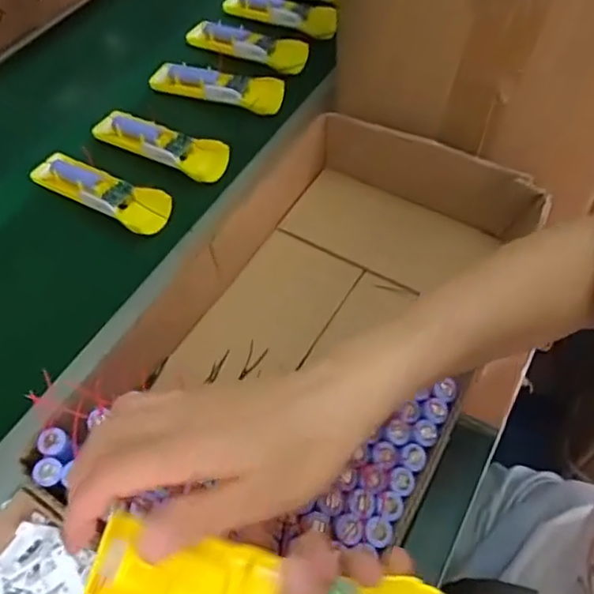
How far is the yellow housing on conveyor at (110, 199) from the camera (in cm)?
62.8
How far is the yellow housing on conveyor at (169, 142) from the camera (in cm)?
67.9
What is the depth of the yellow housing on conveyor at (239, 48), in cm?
76.8
